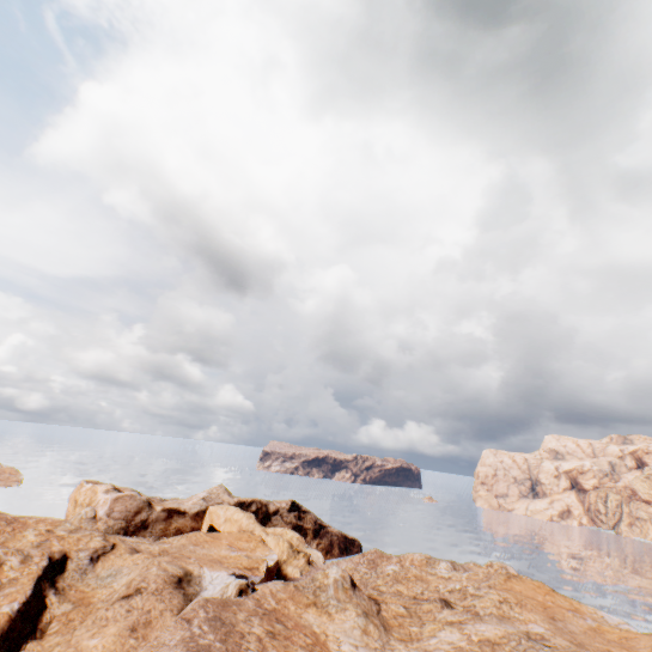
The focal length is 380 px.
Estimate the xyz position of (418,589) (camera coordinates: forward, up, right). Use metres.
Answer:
(36.32, -25.43, 8.80)

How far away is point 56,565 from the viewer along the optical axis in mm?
30632

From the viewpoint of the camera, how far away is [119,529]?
5243cm

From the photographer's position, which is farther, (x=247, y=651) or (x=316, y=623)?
(x=316, y=623)

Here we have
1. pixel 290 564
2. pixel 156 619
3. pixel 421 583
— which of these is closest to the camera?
pixel 156 619

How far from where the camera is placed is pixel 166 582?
86.4 feet

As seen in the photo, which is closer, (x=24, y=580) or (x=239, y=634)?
(x=239, y=634)

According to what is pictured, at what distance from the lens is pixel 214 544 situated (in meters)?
44.7

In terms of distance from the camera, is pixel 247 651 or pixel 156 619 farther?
pixel 156 619

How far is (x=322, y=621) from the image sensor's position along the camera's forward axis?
25.7 m

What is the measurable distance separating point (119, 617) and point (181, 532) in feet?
119

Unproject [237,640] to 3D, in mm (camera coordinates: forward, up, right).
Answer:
(20350, -16907, -4689)

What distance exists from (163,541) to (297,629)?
29792mm

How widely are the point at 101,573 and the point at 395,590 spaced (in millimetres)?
25802

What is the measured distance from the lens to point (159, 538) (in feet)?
165

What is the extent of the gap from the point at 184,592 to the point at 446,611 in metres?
19.7

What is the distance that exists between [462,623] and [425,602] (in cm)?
530

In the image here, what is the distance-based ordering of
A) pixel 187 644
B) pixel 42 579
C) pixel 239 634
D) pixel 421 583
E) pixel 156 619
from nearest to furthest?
pixel 187 644 → pixel 239 634 → pixel 156 619 → pixel 42 579 → pixel 421 583

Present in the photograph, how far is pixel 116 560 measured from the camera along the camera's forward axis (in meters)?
32.8

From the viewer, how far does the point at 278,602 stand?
26735 millimetres

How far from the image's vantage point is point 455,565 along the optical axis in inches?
2066

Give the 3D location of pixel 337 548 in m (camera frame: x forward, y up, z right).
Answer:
(75.70, -44.81, 2.41)

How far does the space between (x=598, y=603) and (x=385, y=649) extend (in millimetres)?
69857
